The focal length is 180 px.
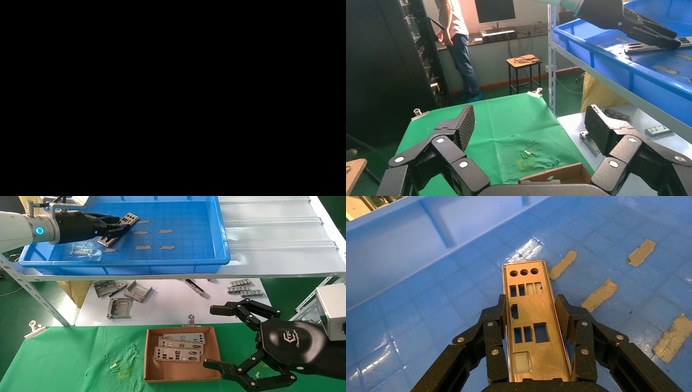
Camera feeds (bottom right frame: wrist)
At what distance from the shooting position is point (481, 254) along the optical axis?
0.240 metres

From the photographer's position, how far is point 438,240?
225 millimetres

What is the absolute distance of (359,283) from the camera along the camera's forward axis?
202mm

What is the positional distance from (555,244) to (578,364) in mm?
184

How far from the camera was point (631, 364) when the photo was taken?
0.294 feet

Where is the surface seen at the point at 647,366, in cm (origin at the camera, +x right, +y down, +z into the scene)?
(6.3, 3.4, 8.6)

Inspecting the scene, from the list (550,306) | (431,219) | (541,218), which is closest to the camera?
(550,306)

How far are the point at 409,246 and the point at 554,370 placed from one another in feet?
0.682

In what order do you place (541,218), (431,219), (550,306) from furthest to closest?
(541,218) → (431,219) → (550,306)

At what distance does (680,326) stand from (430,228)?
283 mm

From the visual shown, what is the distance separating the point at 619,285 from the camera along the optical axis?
0.647ft

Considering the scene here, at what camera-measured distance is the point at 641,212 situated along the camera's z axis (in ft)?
0.832

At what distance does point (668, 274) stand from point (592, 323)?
14.8cm

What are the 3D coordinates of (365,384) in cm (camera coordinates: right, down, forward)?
(-14.6, 8.4, 16.7)

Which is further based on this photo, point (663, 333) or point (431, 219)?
point (431, 219)

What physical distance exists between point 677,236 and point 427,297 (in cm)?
32.2

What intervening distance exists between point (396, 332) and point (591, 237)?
26.5cm

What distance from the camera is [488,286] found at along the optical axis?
0.692ft

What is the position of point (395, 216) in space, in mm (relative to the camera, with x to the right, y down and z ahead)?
(-127, -81, 180)

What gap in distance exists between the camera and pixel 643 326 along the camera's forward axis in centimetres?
17.1

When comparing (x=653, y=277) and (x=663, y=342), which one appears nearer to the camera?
(x=663, y=342)

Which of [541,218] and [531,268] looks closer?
[531,268]

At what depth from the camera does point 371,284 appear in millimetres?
211
